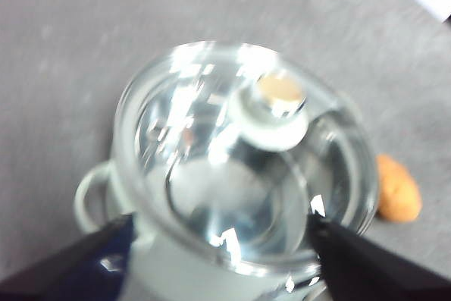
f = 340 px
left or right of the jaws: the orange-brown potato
right

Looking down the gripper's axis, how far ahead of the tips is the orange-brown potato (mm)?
roughly 263 mm

